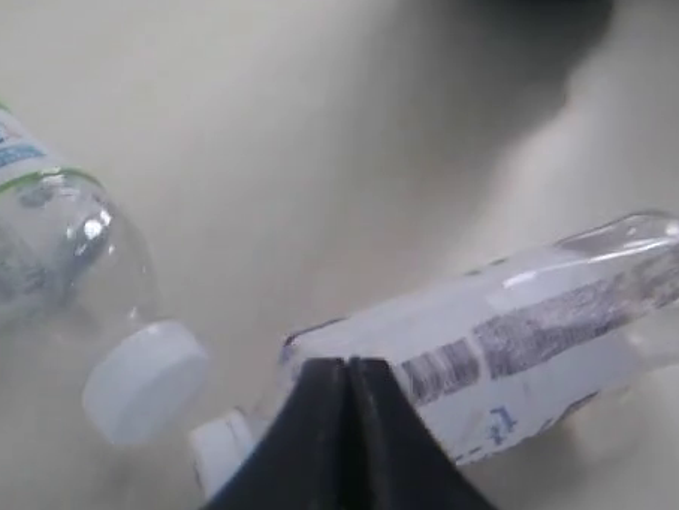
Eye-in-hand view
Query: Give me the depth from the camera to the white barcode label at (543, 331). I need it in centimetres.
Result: Roughly 25.7 cm.
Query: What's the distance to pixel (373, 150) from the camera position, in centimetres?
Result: It's roughly 39.9 cm from the lens.
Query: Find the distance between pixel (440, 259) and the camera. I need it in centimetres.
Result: 35.4 cm.
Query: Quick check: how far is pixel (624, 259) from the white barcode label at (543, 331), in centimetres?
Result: I get 5.3 cm.
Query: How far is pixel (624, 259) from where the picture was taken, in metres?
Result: Somewhere near 0.285 m.
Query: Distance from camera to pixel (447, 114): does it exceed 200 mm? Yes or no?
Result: Yes
